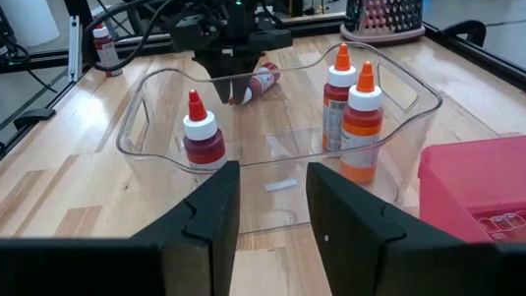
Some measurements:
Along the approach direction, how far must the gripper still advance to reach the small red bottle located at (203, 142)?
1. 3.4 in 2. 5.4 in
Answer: 2
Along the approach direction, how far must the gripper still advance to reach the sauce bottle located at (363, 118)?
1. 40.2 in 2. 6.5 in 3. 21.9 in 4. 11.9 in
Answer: 2
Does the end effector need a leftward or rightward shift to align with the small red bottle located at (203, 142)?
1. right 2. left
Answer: 2
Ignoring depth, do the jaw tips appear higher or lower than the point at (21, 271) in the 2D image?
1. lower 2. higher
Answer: 2
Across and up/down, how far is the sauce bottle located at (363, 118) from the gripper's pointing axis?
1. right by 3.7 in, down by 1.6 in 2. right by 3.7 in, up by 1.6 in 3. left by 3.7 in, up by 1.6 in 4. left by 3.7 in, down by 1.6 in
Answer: 1
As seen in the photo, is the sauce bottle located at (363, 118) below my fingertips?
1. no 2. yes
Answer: 1
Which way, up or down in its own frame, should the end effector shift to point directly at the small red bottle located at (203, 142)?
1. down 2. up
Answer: 1
